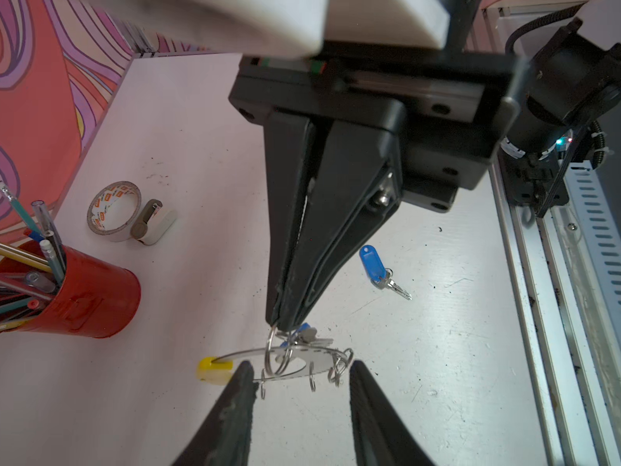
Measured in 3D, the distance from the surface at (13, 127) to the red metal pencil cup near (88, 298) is 13.8 inches.
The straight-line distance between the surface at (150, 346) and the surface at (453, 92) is 16.1 inches.
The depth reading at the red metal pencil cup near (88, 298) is 11.1 inches.
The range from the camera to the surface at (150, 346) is 13.4 inches.
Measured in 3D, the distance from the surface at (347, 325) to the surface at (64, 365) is 15.1 inches.
